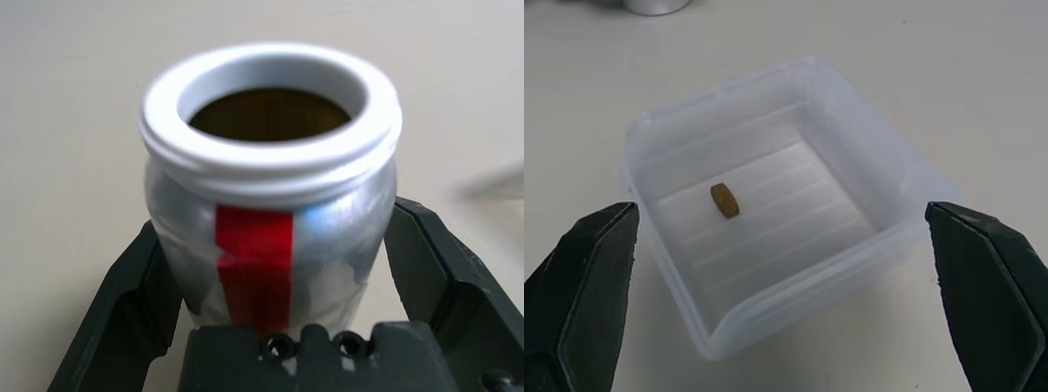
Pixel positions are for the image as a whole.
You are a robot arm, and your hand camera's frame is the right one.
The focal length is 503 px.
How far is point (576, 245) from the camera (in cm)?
10.0
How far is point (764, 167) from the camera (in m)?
0.232
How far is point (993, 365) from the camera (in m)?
0.089
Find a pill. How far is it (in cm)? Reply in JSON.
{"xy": [725, 201], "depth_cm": 21.4}
